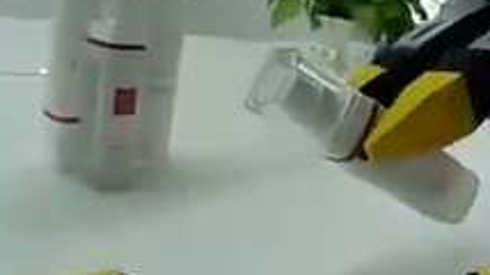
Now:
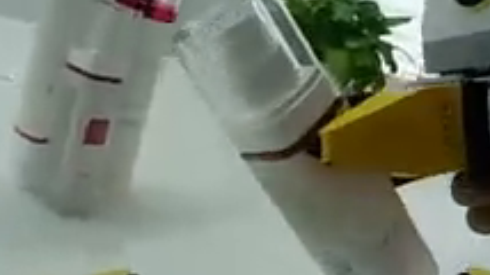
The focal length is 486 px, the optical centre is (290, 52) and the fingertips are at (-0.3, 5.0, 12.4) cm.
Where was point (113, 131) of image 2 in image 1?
[142, 100]
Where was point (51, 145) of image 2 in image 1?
[82, 123]
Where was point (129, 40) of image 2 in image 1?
[147, 6]
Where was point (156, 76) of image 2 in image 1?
[181, 40]
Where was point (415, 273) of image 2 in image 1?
[456, 186]
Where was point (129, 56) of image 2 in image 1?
[149, 22]
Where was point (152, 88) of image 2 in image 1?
[178, 52]
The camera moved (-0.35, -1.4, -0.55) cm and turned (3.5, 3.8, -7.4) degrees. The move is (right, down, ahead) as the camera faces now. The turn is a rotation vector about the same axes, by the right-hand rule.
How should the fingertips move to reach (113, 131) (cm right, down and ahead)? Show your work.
Same point in image 1: (142, 100)
Lens distortion: too large to triangulate
Depth ≈ 25.3 cm
Right of the camera ≈ -9.8 cm
Down from the camera ≈ 4.4 cm
From the fingertips = (right, down, depth) - fingertips = (-9.8, 4.4, 25.3) - (-0.3, 5.0, 12.4) = (-9.5, -0.6, 12.9) cm
Between the fingers? no
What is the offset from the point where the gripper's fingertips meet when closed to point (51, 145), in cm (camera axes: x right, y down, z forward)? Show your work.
Same point in image 1: (82, 123)
Lens distortion: too large to triangulate
Depth ≈ 24.4 cm
Right of the camera ≈ -13.3 cm
Down from the camera ≈ 5.2 cm
From the fingertips = (right, down, depth) - fingertips = (-13.3, 5.2, 24.4) - (-0.3, 5.0, 12.4) = (-13.0, 0.2, 12.0) cm
Between the fingers? no
